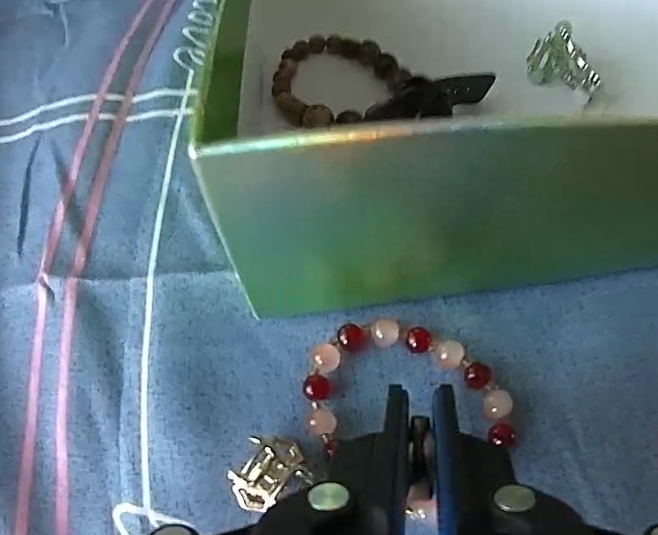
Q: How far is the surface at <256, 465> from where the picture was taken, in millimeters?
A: 119 mm
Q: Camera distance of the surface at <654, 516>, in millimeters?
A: 111 mm
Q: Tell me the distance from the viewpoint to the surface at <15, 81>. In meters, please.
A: 0.240 m
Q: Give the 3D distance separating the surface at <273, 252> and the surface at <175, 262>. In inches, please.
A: 2.4 in
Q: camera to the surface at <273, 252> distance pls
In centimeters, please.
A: 12.1 cm
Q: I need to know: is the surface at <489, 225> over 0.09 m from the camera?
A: yes
